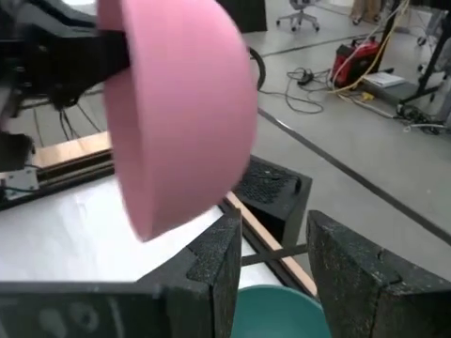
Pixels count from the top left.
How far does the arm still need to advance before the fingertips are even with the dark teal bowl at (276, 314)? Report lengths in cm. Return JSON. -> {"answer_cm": 14.6}
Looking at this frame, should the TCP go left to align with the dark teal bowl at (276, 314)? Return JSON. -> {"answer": false}
